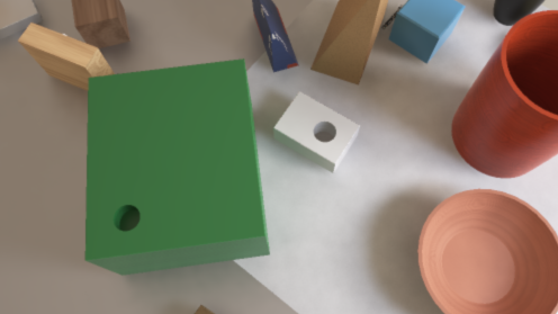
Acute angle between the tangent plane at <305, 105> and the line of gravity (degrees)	90
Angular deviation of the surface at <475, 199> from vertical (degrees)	26
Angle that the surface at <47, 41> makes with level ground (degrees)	0
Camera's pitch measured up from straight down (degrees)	21
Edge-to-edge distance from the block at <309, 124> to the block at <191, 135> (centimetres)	1.7
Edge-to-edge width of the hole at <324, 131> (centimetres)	2.0
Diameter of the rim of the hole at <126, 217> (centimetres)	1.9
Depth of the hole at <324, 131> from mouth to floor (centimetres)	2.2
